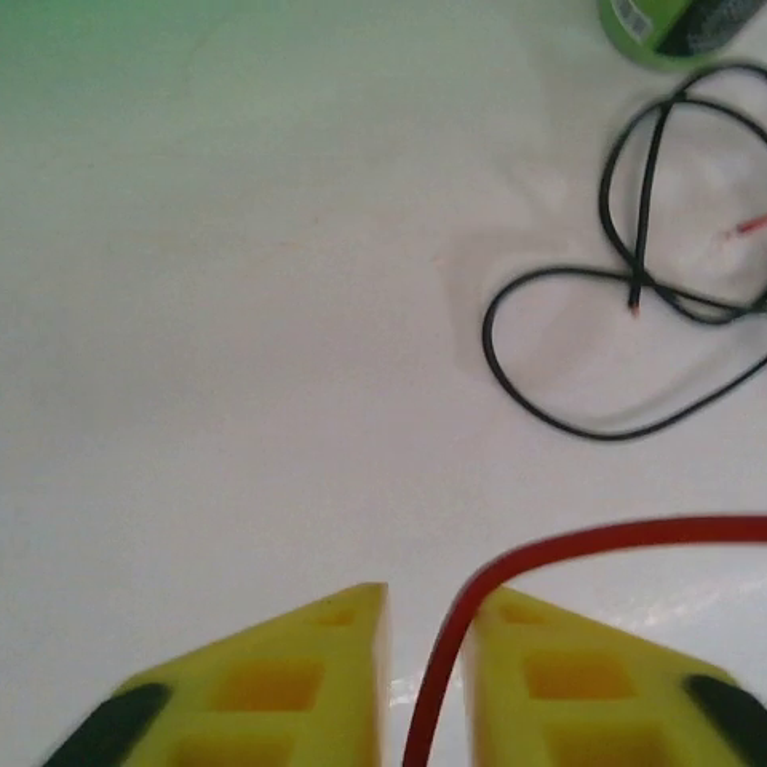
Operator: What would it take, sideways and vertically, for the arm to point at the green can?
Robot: 3 in to the right and 3 in up in the gripper's frame.
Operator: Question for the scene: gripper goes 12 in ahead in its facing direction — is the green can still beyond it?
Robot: nope
